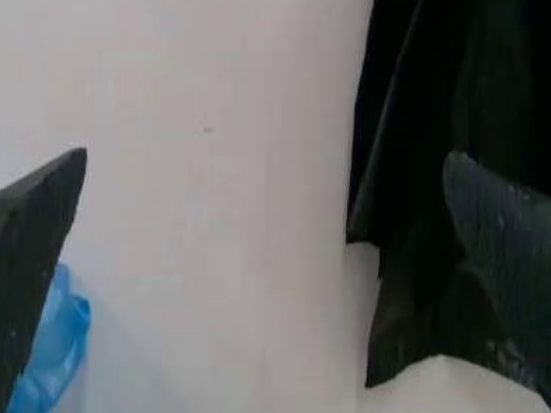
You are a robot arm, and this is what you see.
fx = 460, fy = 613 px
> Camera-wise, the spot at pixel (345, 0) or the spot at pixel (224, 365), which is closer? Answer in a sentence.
The nearer one is the spot at pixel (345, 0).
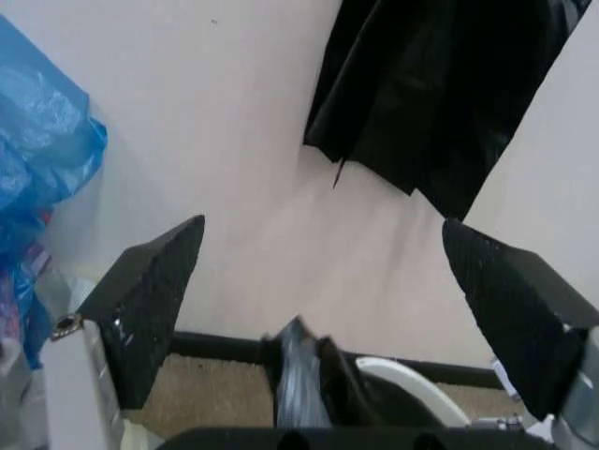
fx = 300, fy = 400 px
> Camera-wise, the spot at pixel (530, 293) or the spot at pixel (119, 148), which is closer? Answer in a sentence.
The nearer one is the spot at pixel (530, 293).
